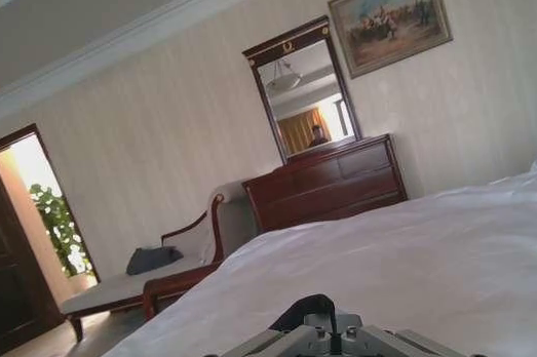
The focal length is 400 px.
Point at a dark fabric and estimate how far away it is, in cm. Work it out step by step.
Position in the image: (145, 261)
Opposite edges: (130, 262), (180, 258)
Size in the image = √((180 − 130)² + (262 − 258)²) = 50 px
Physical size ≈ 44.1 cm
Depth = focal length × physical size / size in the image = 400 × 44.1 / 50 = 352.8 cm
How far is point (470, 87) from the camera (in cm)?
296.6
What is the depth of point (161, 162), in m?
3.680
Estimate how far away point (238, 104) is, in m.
3.396
